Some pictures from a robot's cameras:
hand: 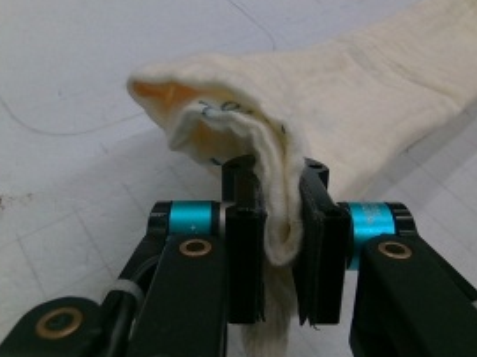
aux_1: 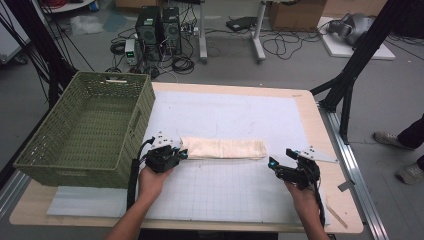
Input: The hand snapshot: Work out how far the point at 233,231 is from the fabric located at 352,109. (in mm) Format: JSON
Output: {"result_mm": 113}
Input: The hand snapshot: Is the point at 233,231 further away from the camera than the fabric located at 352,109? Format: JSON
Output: {"result": false}
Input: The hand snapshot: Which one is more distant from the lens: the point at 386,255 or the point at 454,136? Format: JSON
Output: {"result": "point at 454,136"}
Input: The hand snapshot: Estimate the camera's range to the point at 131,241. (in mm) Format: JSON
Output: {"result_mm": 135}
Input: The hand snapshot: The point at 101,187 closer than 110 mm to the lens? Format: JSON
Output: {"result": false}
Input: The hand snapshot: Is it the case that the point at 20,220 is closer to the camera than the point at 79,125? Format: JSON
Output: {"result": true}
